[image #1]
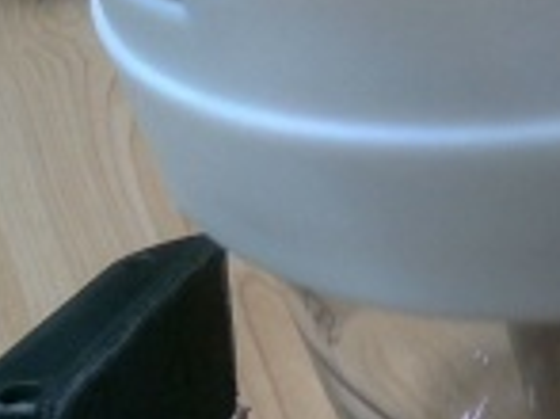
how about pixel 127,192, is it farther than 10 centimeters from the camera yes
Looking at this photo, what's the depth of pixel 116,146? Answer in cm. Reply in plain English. The estimated depth of pixel 116,146 from the camera is 26.1 centimeters.
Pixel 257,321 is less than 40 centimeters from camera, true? yes
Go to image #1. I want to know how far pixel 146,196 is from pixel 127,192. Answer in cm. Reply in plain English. The distance from pixel 146,196 to pixel 127,192 is 0.6 centimeters.
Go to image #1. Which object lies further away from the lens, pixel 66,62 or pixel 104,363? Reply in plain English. Between pixel 66,62 and pixel 104,363, the object deeper in the scene is pixel 66,62.
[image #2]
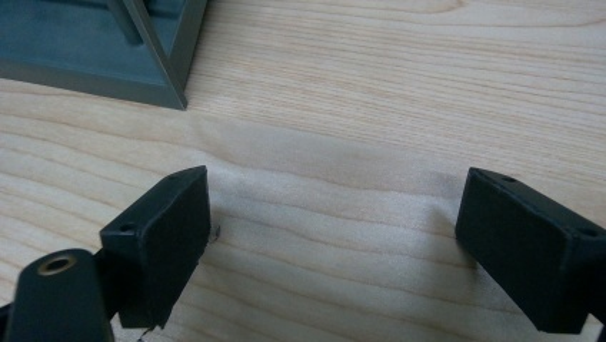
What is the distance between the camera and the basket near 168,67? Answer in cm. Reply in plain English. The camera is separated from the basket near 168,67 by 11.2 centimeters.
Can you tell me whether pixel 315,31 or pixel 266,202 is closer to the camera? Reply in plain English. Between pixel 315,31 and pixel 266,202, the one more in the foreground is pixel 266,202.
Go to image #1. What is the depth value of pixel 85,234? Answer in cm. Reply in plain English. Seen from the camera, pixel 85,234 lies at a depth of 23.2 centimeters.
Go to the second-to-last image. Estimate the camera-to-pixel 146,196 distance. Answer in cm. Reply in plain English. Relative to the camera, pixel 146,196 sits at a depth of 23.7 centimeters.
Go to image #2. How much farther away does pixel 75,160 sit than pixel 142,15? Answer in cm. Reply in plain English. Along the optical axis, pixel 75,160 is offset behind pixel 142,15 by 2.3 centimeters.
